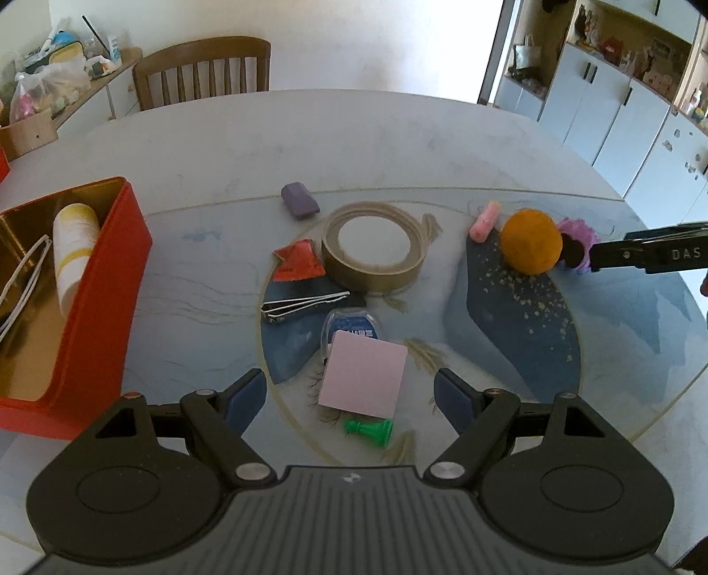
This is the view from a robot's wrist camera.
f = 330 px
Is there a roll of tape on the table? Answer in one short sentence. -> Yes, there is a roll of tape on the table.
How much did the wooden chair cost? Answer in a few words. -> Can't tell from the photo.
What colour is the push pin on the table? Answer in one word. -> Green
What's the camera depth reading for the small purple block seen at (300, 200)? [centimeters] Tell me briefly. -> Roughly 26.6 centimetres from the viewpoint.
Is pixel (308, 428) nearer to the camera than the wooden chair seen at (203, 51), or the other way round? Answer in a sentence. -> Pixel (308, 428) is the nearer one.
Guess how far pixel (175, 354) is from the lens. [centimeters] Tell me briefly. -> Estimated at 18.8 centimetres.
